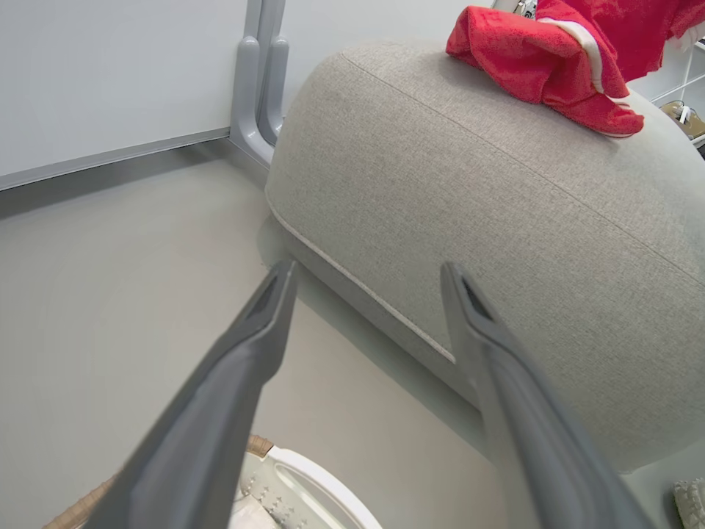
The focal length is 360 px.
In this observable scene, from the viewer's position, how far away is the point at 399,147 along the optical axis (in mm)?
344

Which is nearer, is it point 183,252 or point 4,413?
point 4,413

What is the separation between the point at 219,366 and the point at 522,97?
1.279 ft

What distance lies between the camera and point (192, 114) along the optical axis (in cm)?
57.3

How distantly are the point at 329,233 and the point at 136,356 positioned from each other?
0.26 m

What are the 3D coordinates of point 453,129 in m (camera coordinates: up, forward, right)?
(0.126, 0.329, 0.095)

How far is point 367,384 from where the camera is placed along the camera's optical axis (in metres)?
0.48

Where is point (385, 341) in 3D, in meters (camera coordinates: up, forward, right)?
(-0.114, 0.537, 0.050)

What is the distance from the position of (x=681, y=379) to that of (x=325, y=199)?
0.38 m

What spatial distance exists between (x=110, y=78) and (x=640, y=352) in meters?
0.65

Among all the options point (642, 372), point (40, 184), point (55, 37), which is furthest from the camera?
point (40, 184)

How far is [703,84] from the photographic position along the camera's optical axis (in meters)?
2.32

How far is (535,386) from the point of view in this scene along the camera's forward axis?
69 millimetres

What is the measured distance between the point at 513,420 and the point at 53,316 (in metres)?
0.50

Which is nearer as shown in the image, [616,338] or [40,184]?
[616,338]

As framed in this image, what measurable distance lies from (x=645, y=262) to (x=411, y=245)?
0.20m

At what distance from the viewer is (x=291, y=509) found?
0.28 metres

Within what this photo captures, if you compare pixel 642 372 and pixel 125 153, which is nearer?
pixel 642 372

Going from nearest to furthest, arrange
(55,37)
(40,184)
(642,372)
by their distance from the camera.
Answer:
1. (642,372)
2. (55,37)
3. (40,184)

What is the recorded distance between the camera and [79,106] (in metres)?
0.43

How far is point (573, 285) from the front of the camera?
12.03 inches

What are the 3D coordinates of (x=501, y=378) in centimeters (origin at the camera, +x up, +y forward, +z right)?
(-2.3, 7.3, 3.1)

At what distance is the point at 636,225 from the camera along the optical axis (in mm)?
292
